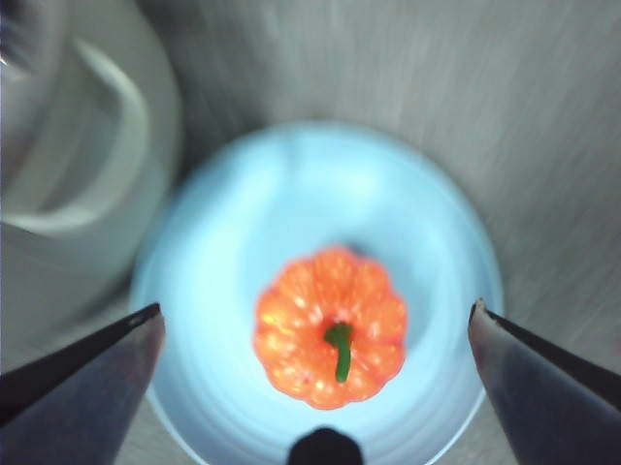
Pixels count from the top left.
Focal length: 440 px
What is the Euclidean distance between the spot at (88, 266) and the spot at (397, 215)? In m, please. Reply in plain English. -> Taking depth into account, the spot at (88, 266) and the spot at (397, 215) are 0.172 metres apart.
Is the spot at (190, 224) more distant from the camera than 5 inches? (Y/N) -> Y
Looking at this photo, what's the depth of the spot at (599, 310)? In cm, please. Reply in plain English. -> The spot at (599, 310) has a depth from the camera of 25.2 centimetres.
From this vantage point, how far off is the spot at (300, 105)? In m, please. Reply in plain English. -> The spot at (300, 105) has a depth from the camera of 0.291 metres.
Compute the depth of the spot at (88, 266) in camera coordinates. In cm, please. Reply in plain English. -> The camera sees the spot at (88, 266) at a depth of 22.0 centimetres.
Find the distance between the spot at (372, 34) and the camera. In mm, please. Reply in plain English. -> The distance from the camera to the spot at (372, 34) is 295 millimetres.
